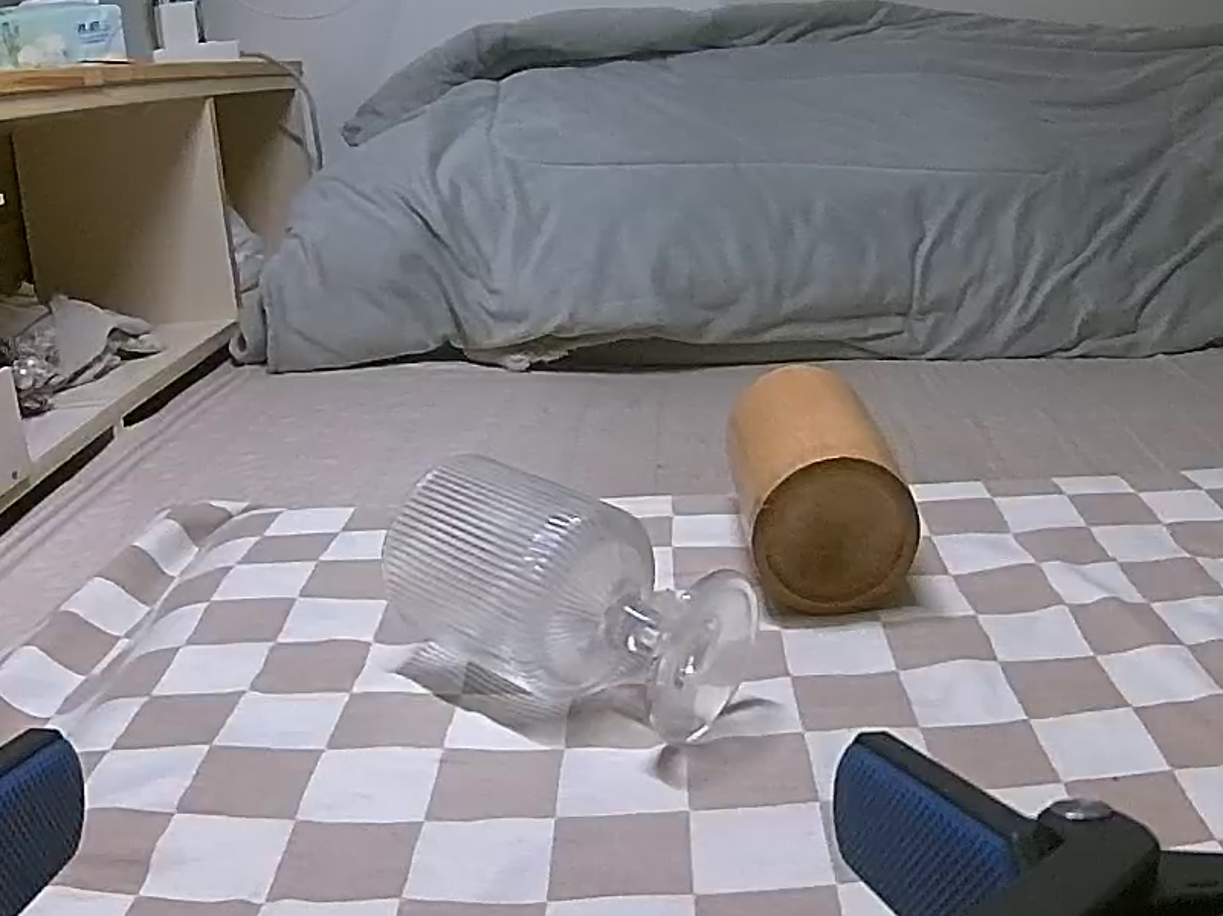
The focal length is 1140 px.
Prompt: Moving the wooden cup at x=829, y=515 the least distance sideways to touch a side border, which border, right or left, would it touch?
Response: right

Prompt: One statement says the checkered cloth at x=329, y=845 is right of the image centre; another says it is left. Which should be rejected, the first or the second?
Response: the first

